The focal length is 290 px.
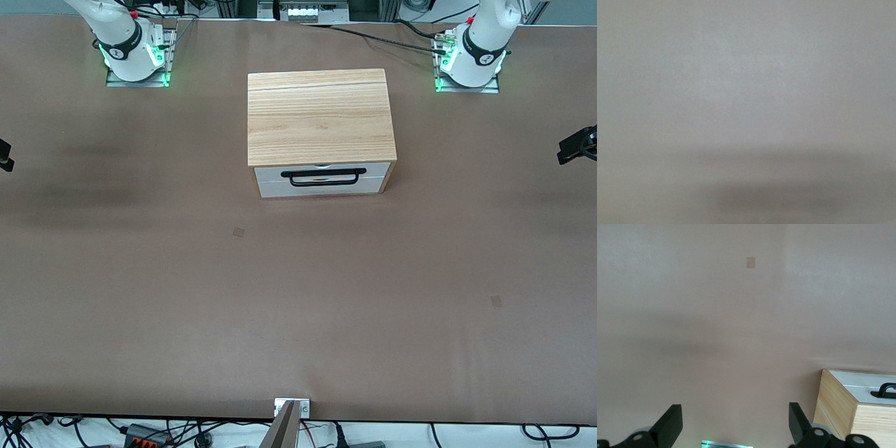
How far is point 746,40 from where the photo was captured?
1.781 ft

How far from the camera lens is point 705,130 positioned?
0.551 meters

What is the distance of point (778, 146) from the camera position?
21.59 inches

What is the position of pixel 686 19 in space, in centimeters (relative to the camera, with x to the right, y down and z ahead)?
(-11.0, -17.0, 54.5)

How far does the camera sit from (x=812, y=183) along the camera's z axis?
1.802ft

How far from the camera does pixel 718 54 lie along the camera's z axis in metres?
0.545

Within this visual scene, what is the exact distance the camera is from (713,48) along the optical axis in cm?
54.5

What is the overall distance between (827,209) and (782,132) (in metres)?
0.176

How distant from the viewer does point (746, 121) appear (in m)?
0.548

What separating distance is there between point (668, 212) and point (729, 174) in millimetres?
144

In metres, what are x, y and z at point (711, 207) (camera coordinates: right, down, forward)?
(-0.069, 0.186, 0.556)

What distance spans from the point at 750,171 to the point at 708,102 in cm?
15.4

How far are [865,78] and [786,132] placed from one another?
17.9cm

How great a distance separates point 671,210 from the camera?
55.9cm

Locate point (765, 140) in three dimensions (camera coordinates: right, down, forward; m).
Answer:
(0.036, 0.055, 0.549)

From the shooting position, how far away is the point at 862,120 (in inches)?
21.35

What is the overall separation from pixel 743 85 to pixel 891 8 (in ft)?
1.006

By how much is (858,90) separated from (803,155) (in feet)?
0.523
